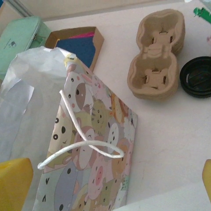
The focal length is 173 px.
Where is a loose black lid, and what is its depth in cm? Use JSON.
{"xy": [204, 75], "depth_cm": 37.7}
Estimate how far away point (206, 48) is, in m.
0.422
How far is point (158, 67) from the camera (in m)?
0.405
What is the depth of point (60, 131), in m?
0.179
